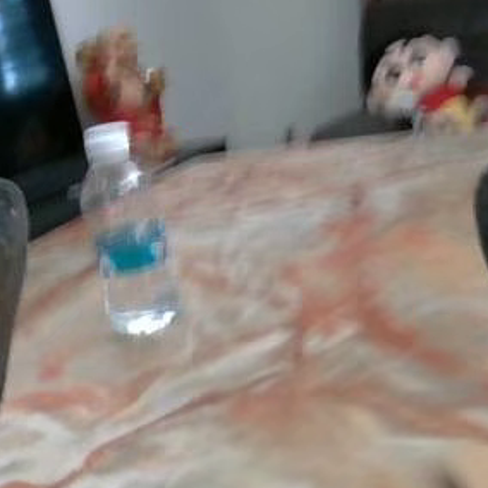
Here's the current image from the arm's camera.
open gripper how much for the bottle located at (129,232) (inches)? Round it. Tell me briefly.
2 in

From the image, estimate how long the bottle located at (129,232) really is. (in inches) Round it. Tell me briefly.
My estimate is 6 in.

